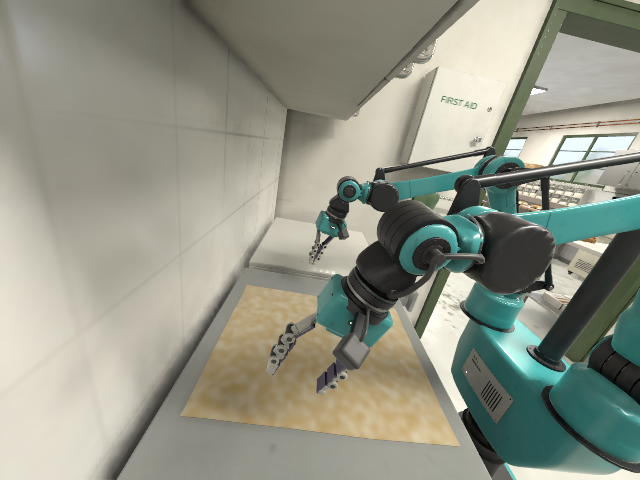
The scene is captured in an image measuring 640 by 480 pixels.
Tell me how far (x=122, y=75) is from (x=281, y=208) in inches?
51.57

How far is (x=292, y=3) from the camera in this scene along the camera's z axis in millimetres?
276

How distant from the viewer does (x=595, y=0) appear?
1.153m

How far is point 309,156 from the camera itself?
56.63 inches

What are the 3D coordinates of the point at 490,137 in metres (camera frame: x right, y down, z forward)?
(1.007, -0.605, 1.400)

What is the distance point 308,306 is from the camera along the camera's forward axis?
72.0 cm

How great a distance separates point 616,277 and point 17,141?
1016 mm

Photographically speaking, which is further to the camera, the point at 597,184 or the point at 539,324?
the point at 597,184

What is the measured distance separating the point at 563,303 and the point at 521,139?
20.638 feet

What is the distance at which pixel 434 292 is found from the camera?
1.782 m

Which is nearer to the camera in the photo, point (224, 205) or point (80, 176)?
point (80, 176)

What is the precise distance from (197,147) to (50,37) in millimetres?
248

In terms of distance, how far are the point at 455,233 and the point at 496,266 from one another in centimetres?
5.8

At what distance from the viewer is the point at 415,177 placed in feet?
4.872

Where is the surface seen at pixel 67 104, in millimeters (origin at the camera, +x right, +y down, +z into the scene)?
(-215, -115, 202)

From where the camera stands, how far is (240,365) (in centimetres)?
49.9

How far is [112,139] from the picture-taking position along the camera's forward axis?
0.824ft

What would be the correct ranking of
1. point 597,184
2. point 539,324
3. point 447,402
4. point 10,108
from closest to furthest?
1. point 10,108
2. point 447,402
3. point 539,324
4. point 597,184

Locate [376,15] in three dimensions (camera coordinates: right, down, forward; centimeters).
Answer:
(6.4, -25.2, 26.6)

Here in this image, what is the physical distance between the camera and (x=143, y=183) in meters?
0.308

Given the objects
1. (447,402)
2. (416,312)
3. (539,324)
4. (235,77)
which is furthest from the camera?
(539,324)

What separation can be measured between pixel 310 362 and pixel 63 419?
39.1cm

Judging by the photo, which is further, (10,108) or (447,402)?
(447,402)
